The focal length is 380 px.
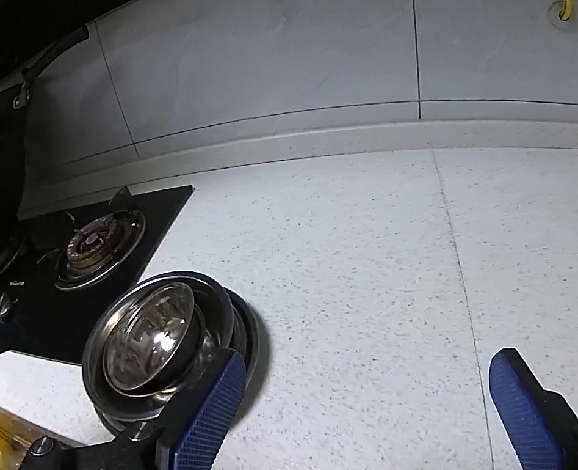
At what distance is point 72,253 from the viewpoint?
57.3cm

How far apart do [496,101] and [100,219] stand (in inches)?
28.90

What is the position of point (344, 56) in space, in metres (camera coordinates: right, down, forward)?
(0.080, -0.295, 0.567)

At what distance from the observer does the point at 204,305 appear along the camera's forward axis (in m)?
0.372

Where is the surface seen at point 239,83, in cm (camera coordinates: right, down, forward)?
(-9.6, -26.8, 63.3)

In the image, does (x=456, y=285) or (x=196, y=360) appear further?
(x=456, y=285)

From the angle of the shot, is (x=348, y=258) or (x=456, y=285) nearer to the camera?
(x=456, y=285)

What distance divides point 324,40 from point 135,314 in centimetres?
48.8

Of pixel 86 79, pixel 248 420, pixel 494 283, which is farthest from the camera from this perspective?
pixel 86 79

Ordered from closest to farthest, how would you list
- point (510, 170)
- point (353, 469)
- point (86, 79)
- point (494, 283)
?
point (353, 469), point (494, 283), point (510, 170), point (86, 79)

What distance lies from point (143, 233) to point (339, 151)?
36.9cm

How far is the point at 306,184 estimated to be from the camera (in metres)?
0.607

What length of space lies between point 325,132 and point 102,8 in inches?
19.31

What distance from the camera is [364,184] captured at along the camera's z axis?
1.861ft

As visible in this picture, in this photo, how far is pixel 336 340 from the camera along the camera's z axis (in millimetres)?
358

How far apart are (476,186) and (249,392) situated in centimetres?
42.1

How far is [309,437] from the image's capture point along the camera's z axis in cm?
28.3

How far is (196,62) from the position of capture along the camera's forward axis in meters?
0.620

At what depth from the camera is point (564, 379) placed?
0.249 metres

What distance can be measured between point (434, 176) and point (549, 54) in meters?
0.308

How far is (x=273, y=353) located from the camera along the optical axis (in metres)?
0.363

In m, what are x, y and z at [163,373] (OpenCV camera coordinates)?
(-0.113, 0.116, 0.299)
